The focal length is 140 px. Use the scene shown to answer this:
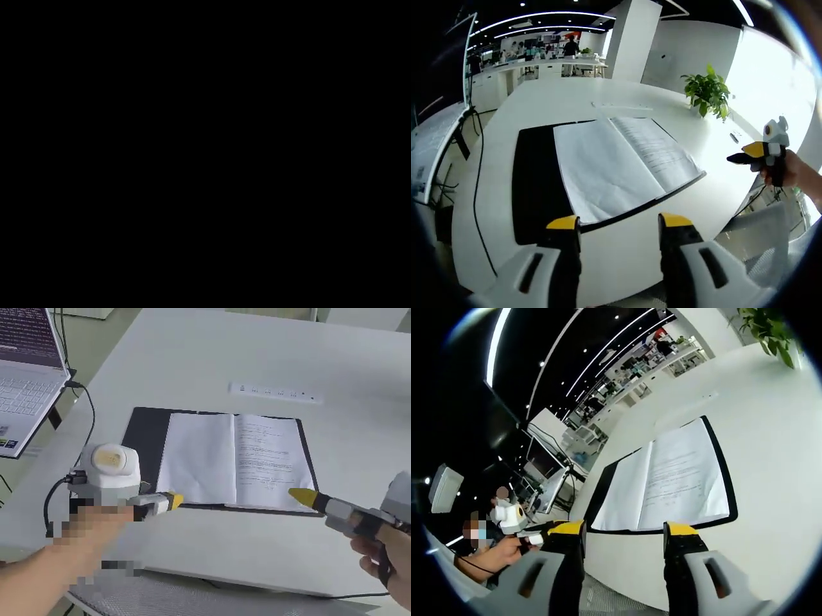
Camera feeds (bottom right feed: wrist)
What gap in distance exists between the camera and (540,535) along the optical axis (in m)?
0.236

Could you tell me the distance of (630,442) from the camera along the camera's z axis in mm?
629

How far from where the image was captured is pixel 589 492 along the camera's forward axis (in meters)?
0.597

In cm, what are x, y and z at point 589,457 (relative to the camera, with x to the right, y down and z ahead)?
(-97.8, -21.5, 395.9)

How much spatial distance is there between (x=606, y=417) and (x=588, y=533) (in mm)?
2696

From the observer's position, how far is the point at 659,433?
0.480 m

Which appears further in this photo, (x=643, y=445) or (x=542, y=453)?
(x=542, y=453)

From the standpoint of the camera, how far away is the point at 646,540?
242 mm

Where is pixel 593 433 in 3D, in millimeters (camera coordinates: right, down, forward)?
(-722, -787, 3262)

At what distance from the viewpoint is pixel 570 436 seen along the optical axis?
3.724 metres

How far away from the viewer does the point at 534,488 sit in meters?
1.276

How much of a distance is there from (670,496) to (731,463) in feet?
0.473

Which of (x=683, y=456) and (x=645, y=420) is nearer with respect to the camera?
(x=683, y=456)

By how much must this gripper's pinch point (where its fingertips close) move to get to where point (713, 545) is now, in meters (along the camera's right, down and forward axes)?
(0.133, 0.059, 0.018)

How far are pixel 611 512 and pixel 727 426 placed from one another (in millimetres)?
396

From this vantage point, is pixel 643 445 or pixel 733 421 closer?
pixel 733 421

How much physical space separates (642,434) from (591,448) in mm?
3301

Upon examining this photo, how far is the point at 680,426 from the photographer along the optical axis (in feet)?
1.297

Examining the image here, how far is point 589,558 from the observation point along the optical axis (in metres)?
0.310

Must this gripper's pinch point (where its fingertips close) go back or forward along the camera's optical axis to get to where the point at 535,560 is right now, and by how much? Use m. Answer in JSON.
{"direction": "back", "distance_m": 0.078}

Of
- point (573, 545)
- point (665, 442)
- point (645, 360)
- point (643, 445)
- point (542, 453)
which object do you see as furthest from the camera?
point (645, 360)

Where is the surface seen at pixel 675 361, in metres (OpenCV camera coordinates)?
(0.884, -1.733, 1.633)

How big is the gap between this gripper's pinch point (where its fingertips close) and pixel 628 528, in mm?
185

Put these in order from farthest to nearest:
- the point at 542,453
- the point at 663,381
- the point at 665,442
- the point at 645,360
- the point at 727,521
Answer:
the point at 645,360, the point at 663,381, the point at 542,453, the point at 665,442, the point at 727,521

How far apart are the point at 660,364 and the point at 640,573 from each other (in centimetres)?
321.3

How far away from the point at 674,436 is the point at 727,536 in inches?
12.17

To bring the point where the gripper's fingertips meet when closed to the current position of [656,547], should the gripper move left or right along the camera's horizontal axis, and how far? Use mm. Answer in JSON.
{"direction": "right", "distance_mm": 59}
